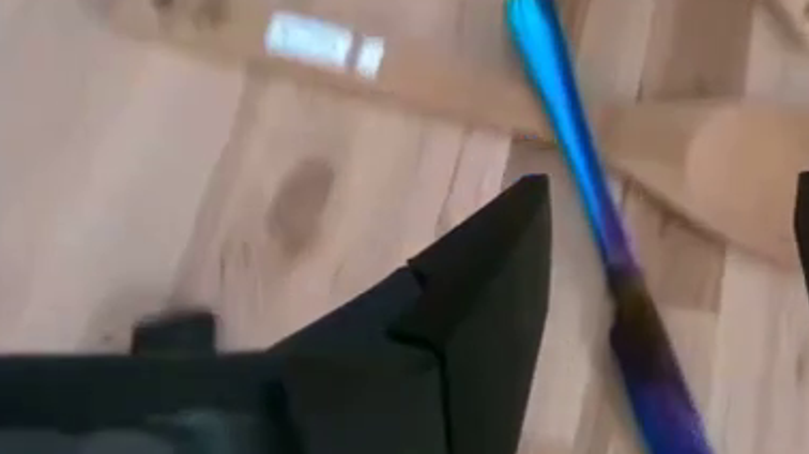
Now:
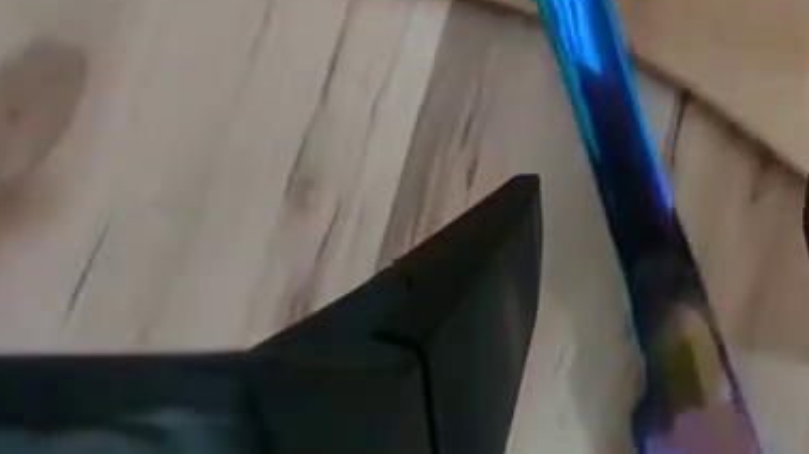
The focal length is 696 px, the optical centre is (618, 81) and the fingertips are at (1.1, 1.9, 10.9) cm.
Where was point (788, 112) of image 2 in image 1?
[677, 186]
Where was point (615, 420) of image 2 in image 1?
[601, 338]
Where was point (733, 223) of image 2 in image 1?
[652, 246]
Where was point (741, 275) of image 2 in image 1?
[657, 270]
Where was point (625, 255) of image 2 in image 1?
[603, 254]
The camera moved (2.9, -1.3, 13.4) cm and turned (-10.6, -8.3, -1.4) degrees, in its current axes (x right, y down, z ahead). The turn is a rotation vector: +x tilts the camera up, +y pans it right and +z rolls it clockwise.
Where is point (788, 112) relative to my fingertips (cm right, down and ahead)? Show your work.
Match in image 1: (677, 186)
Lens distortion: small
Without the rotation = (677, 186) rotated by (10.6, 8.3, 1.4) degrees = (779, 60)
Parallax in y = 60 - 112 = -52 px
Pixels from centre = 60 - 81 = -21 px
Depth = (focal length × move down - pixels from centre × move ahead) / parallax = (696 × (-1.3) - (-21) × 13.4) / (-52) = (-904.8 - (-281.4)) / (-52) = -623.4 / (-52) = 12.0 cm
Right of the camera = (x - centre x) × depth / focal length = (788 - 618) × 12.0 / 696 = 2.9 cm
Down from the camera = (y - centre y) × depth / focal length = (112 - 81) × 12.0 / 696 = 0.5 cm
Offset = (right, down, depth) - fingertips = (2.9, 0.5, 12.0) - (1.1, 1.9, 10.9) = (1.8, -1.4, 1.1) cm
Between the fingers? maybe
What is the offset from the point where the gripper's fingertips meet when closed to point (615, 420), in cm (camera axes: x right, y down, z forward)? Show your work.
Match in image 1: (601, 338)
Lens distortion: small
Without the rotation = (601, 338) rotated by (10.6, 8.3, 1.4) degrees = (696, 201)
Parallax in y = 201 - 420 = -219 px
Pixels from centre = 201 - 81 = 120 px
Depth = (focal length × move down - pixels from centre × move ahead) / parallax = (696 × (-1.3) - 120 × 13.4) / (-219) = (-904.8 - 1608) / (-219) = -2512.8 / (-219) = 11.5 cm
Right of the camera = (x - centre x) × depth / focal length = (615 - 618) × 11.5 / 696 = 0.0 cm
Down from the camera = (y - centre y) × depth / focal length = (420 - 81) × 11.5 / 696 = 5.6 cm
Offset = (right, down, depth) - fingertips = (0.0, 5.6, 11.5) - (1.1, 1.9, 10.9) = (-1.1, 3.7, 0.6) cm
Between the fingers? no
